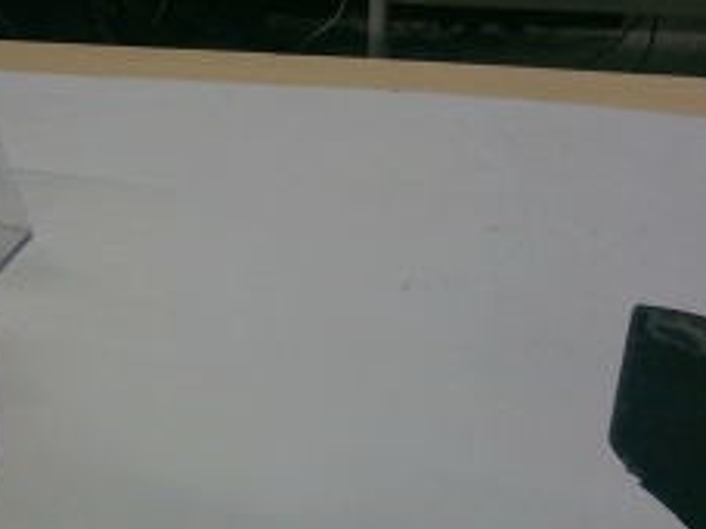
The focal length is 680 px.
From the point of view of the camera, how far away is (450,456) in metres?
0.22

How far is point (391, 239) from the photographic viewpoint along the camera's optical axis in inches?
11.91

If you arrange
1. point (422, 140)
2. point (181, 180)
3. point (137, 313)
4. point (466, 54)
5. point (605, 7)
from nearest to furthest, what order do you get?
point (137, 313), point (181, 180), point (422, 140), point (605, 7), point (466, 54)

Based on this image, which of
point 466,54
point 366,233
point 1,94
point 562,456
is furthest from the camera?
point 466,54

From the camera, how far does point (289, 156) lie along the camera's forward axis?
0.35m

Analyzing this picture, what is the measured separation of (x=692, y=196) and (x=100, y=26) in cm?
164.1

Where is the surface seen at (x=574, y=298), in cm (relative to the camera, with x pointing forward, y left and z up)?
(27.6, -8.3, -1.3)

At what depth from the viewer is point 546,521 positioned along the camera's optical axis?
202 mm

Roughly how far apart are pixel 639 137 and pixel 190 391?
26.4 centimetres

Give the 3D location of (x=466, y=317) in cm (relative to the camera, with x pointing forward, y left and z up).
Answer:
(26.6, -4.1, -2.0)

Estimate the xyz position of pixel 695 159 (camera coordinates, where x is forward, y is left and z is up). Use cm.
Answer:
(35.2, -15.9, 4.9)

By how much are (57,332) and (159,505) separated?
0.306 feet

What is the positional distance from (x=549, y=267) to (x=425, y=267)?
0.05 meters

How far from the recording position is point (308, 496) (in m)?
0.20

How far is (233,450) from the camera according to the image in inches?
8.46

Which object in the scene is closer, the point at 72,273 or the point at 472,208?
the point at 72,273

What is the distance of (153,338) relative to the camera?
0.25 metres

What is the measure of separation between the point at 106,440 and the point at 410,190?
18.5 cm

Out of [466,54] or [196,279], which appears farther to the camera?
[466,54]

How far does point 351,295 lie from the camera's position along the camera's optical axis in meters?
0.27

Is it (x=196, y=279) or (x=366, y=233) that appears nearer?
(x=196, y=279)

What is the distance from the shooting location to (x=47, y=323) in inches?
10.13

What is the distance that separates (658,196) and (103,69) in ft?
1.25
